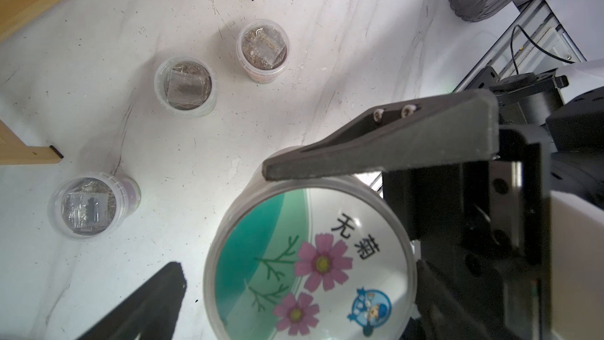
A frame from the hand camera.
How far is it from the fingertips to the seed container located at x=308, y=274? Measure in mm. Around 9 mm, I'd say.
